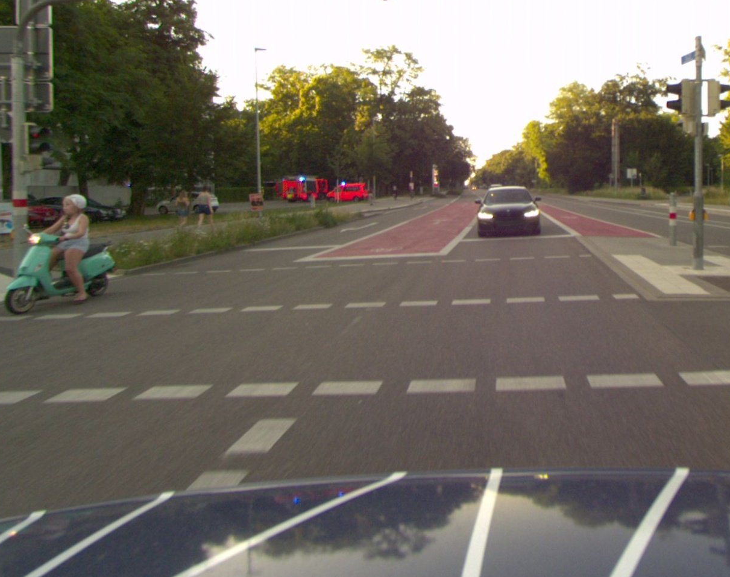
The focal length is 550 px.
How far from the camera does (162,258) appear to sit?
14272 mm

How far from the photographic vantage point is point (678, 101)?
305 inches

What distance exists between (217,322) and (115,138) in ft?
95.1

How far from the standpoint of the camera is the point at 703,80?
7.49 metres

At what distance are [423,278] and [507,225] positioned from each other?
6.70 meters

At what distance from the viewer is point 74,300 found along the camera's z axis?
983cm

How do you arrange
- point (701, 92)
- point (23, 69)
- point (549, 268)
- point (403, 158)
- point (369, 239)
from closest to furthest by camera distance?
point (701, 92) < point (549, 268) < point (23, 69) < point (369, 239) < point (403, 158)

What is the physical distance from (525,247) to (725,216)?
60.6ft

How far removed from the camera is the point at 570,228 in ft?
58.9

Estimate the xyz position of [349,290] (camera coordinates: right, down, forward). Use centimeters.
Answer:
(-15, 0, 958)

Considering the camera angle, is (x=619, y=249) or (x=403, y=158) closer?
(x=619, y=249)

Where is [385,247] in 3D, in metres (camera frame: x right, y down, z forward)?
(0.69, -1.17, 15.77)

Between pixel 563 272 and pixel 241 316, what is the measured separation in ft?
17.6

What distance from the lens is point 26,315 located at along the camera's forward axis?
368 inches

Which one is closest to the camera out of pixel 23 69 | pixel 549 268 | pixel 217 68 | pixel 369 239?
pixel 549 268

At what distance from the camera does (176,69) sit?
33.5 metres

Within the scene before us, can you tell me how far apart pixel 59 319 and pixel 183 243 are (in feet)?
20.6

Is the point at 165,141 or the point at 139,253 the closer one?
the point at 139,253

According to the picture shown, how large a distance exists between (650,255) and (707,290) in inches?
152

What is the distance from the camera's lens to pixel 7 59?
38.6 feet

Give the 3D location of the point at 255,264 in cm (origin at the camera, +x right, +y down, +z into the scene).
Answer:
(-243, -66, 1434)

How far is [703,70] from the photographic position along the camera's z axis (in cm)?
744

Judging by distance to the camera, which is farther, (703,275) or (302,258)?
(302,258)
